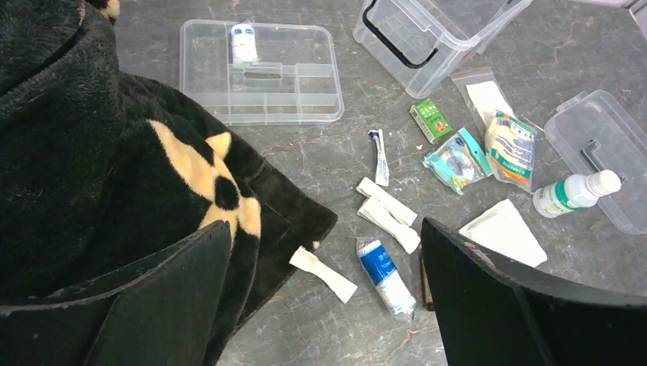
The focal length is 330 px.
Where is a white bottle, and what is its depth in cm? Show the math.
Pixel: (574, 194)
Edges: (572, 176), (581, 207)
Span in pixels = √((581 − 572)² + (207 − 176)²) = 32 px
Actual span ≈ 4.2 cm
Depth = focal length × actual span ÷ span in pixels = 330 × 4.2 ÷ 32 = 43.3 cm
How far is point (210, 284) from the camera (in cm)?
12.1
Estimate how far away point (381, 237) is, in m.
0.41
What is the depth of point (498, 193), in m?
0.48
